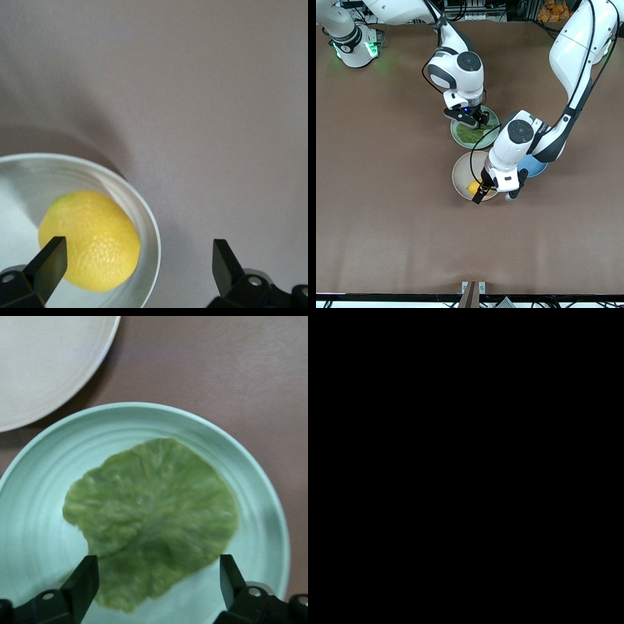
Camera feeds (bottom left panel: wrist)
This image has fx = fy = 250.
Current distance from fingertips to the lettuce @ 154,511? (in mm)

Around 32 millimeters to the lettuce @ 154,511.

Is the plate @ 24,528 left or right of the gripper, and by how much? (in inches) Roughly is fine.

For the plate @ 24,528: 4 inches left.

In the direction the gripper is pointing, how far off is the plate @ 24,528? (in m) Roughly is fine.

It's 0.01 meters.

